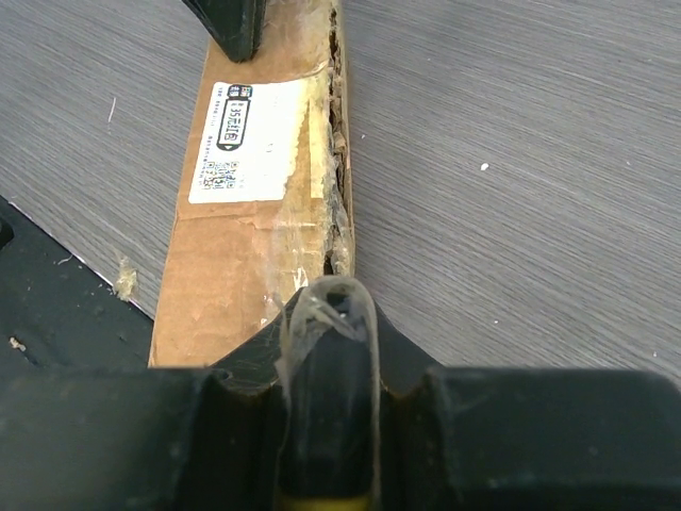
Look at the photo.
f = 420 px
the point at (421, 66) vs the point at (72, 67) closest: point at (421, 66)
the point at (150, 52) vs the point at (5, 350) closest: point at (5, 350)
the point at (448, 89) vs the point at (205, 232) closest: point at (205, 232)
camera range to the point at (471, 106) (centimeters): 27.4
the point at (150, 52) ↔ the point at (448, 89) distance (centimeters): 24.3
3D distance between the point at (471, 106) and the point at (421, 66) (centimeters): 5.0
